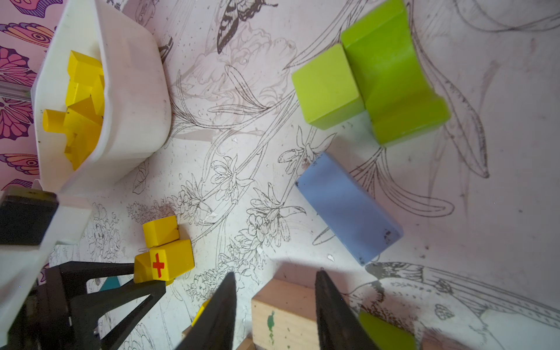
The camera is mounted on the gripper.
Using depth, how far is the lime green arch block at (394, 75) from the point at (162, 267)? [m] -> 0.23 metres
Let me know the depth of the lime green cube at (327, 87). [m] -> 0.10 metres
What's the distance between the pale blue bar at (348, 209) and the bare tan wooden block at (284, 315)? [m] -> 0.07 metres
